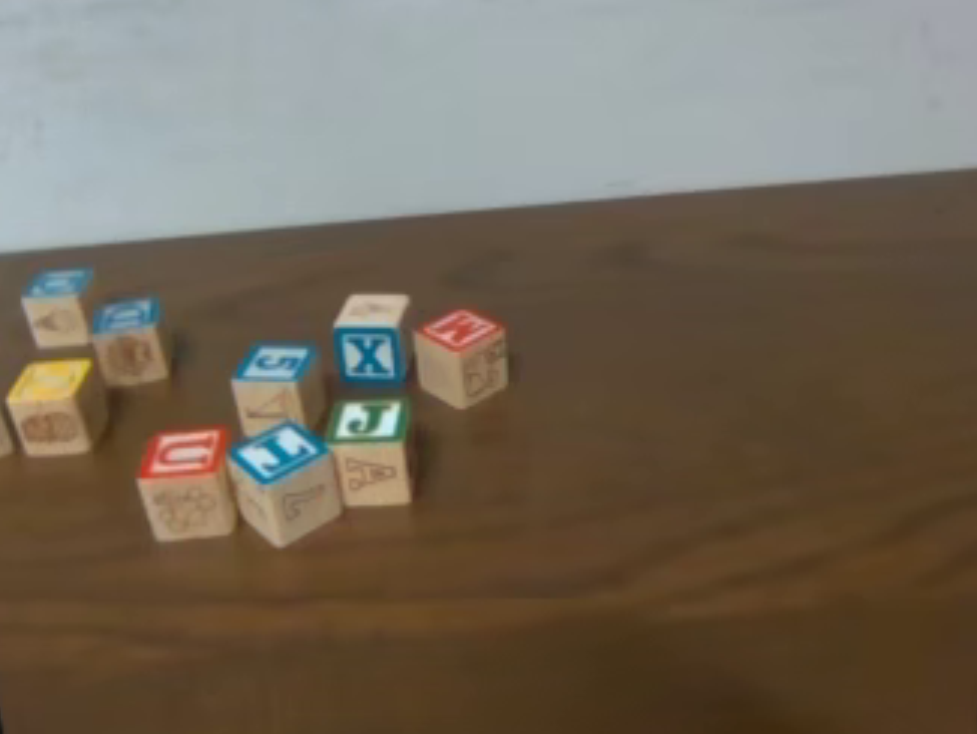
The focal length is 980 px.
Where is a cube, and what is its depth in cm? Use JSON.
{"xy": [281, 461], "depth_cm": 35.8}
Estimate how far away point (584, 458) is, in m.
0.395
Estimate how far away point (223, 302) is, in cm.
54.1
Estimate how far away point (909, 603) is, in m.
0.315
